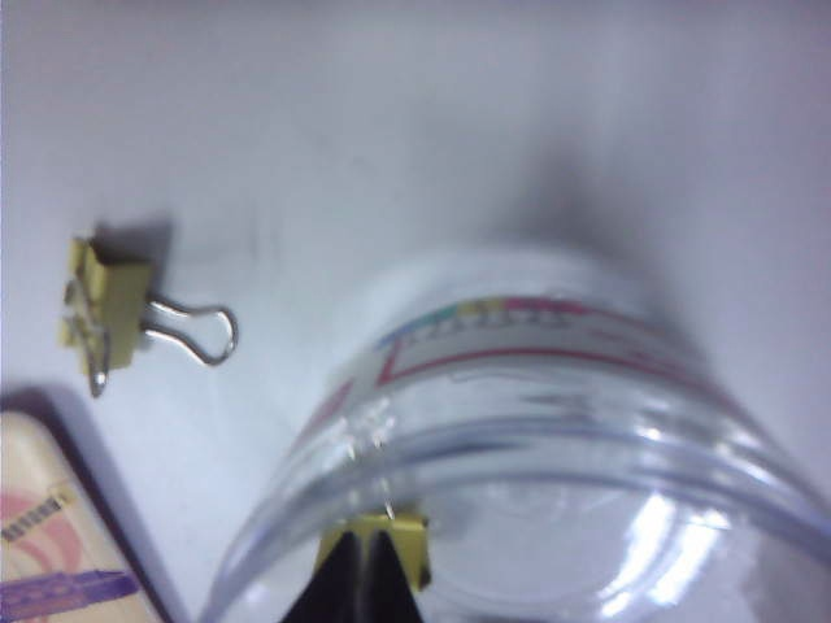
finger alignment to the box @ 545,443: right: 3 cm, up: 0 cm
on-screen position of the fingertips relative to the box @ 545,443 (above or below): below
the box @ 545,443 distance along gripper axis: 2 cm
